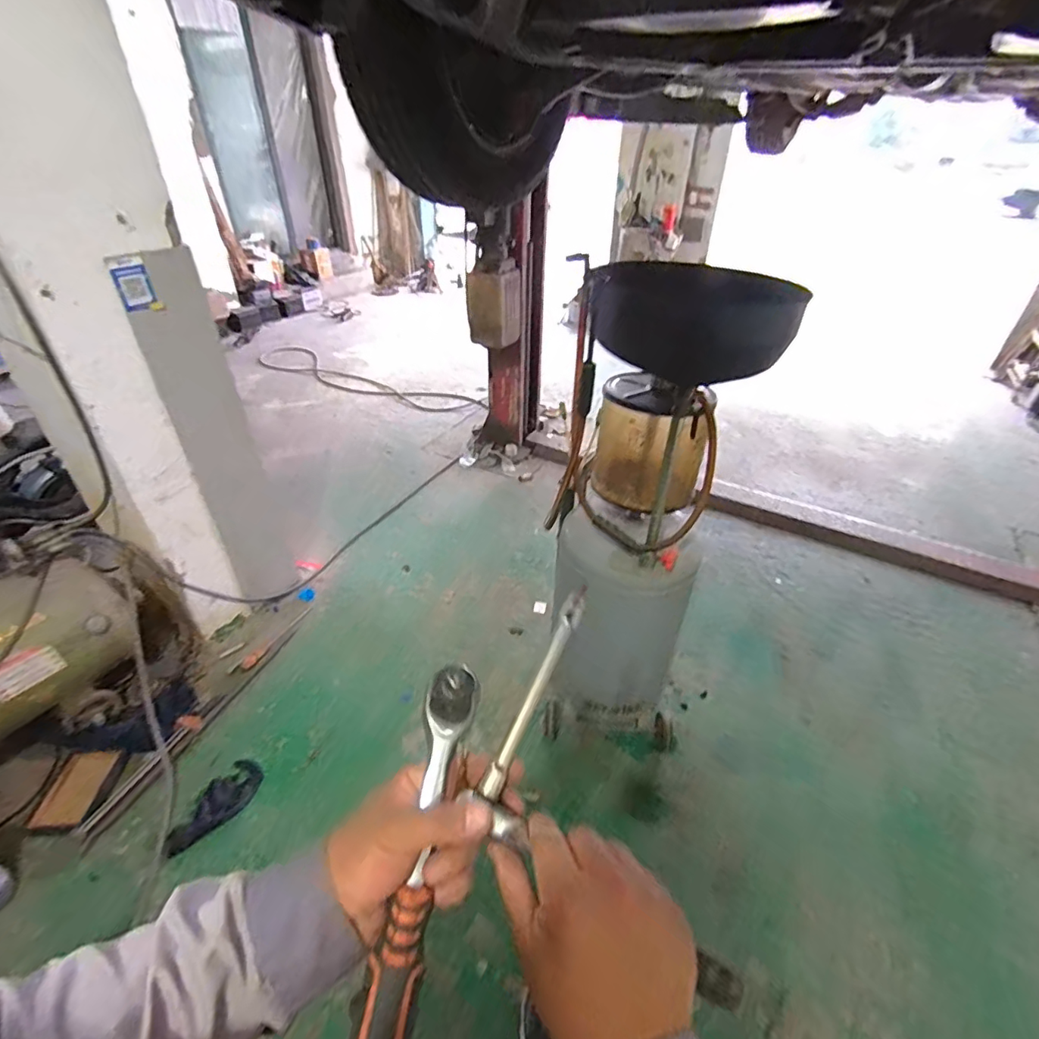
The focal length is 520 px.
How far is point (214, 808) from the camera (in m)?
1.42
